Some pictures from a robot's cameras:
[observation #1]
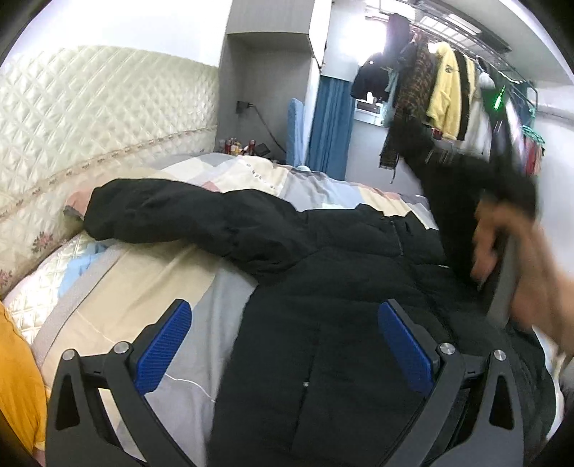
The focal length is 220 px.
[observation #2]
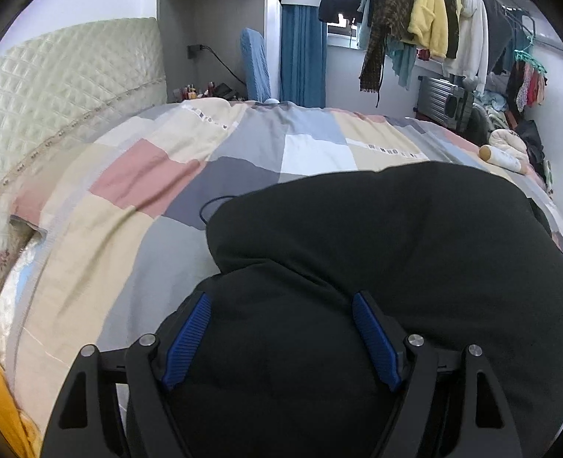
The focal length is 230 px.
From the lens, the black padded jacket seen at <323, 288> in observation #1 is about 29.5 centimetres away.
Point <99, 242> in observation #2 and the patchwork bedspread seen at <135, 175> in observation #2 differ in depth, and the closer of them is point <99, 242> in observation #2.
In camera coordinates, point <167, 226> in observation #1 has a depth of 28.7 centimetres.
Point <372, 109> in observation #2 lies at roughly 187.0 centimetres from the camera.
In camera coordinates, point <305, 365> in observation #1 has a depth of 19.1 centimetres.
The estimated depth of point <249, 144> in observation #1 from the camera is 128.4 centimetres.
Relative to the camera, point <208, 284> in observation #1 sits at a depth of 30.8 centimetres.
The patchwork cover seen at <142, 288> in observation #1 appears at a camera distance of 26.4 centimetres.
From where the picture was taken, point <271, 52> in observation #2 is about 111.3 centimetres away.
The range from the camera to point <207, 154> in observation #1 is 71.8 centimetres.
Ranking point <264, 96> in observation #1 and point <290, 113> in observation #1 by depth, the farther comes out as point <264, 96> in observation #1.
